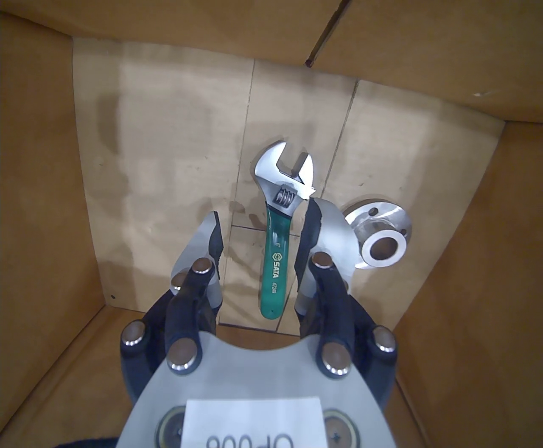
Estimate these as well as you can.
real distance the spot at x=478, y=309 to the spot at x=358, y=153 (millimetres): 131
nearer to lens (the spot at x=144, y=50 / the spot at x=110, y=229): spot at x=144, y=50
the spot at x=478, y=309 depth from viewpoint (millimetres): 122
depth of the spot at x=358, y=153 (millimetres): 131
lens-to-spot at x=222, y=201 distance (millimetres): 148
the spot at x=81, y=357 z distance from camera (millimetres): 146
